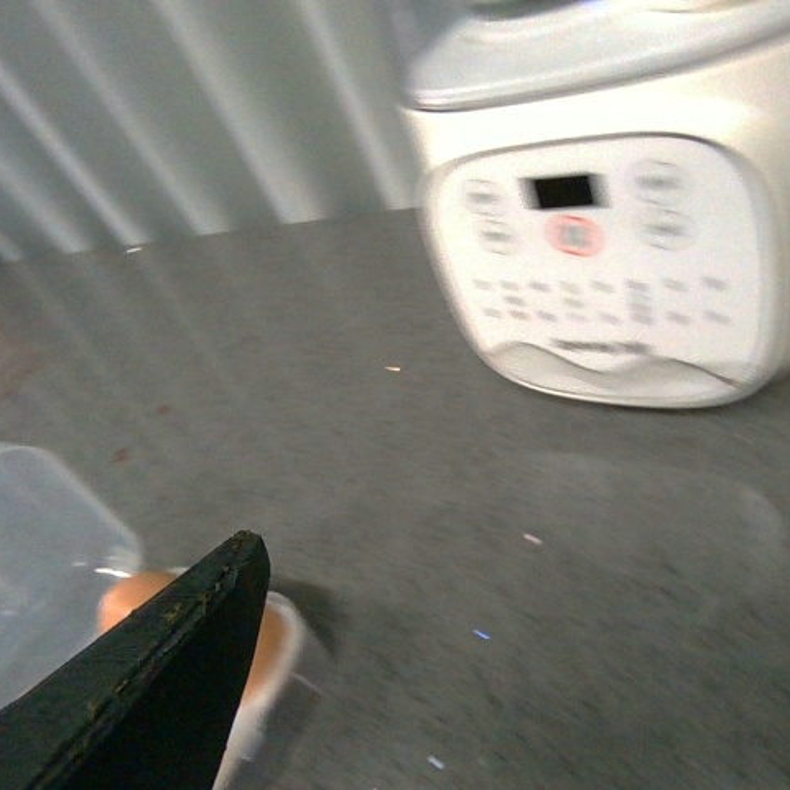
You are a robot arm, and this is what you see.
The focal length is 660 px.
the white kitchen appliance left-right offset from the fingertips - 5.8 cm to the right
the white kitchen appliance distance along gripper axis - 17.1 cm
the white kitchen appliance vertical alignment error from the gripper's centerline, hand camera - 1.8 cm up
